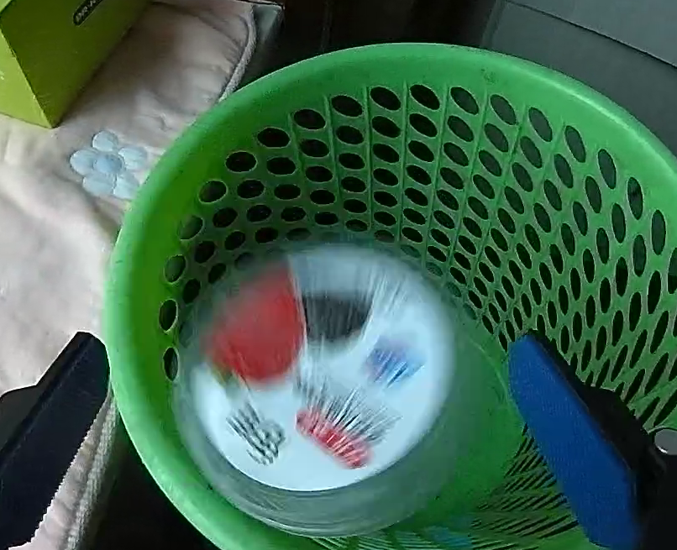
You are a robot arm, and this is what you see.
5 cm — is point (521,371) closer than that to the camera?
No
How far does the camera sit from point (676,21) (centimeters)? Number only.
46.1
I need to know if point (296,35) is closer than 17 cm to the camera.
No
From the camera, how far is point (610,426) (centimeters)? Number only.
8.0
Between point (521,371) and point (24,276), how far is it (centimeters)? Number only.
21.1
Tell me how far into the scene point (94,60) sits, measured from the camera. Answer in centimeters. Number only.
26.5
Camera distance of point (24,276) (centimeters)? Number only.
21.0
